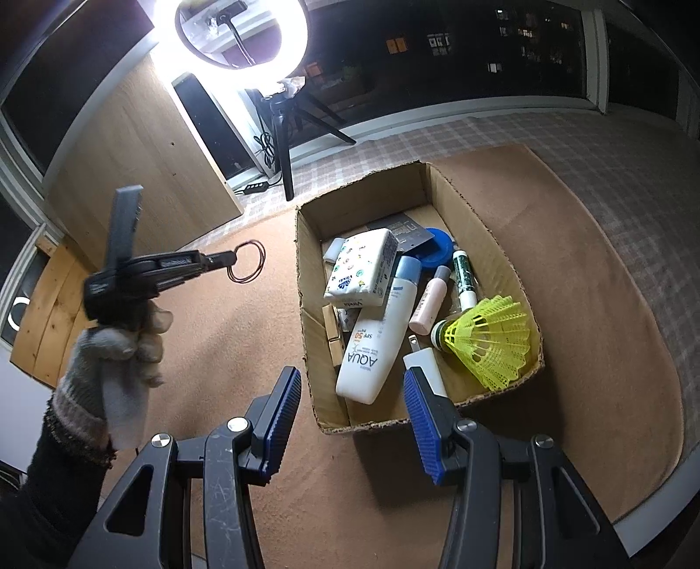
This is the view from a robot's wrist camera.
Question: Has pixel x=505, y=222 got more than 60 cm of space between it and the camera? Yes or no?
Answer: No.

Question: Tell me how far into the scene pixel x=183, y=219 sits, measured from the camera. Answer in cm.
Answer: 47.7 cm.

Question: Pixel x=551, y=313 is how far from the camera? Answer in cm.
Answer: 20.6 cm.

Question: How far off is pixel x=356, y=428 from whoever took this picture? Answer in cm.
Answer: 16.1 cm.

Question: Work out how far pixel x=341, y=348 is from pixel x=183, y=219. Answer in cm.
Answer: 47.8 cm.

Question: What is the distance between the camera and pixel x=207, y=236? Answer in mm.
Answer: 502 mm.

